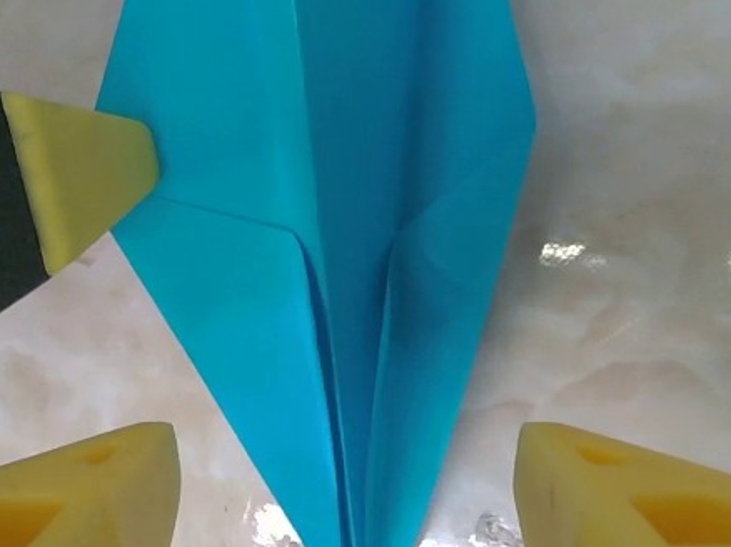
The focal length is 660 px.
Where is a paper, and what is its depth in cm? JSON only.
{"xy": [349, 55], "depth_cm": 13.4}
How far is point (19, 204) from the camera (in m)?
0.11
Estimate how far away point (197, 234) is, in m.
0.14
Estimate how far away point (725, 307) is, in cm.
13.4
